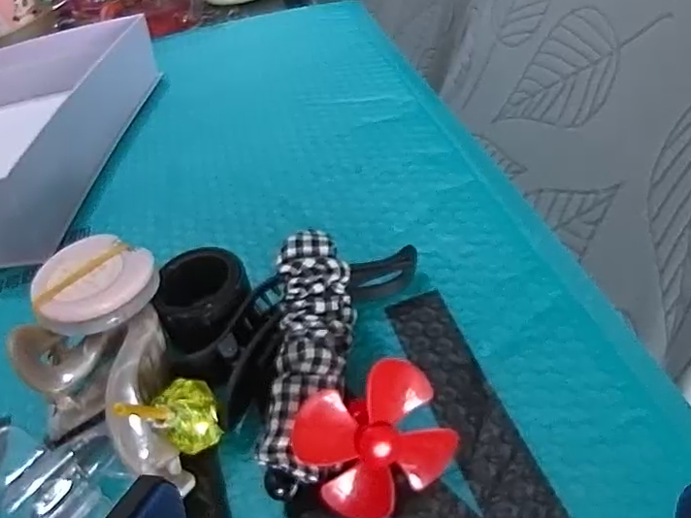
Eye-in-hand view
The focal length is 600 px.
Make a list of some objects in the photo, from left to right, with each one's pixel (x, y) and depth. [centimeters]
1. black hair claw clip: [220, 330]; 22.3 cm
2. black white checkered scrunchie: [317, 312]; 20.5 cm

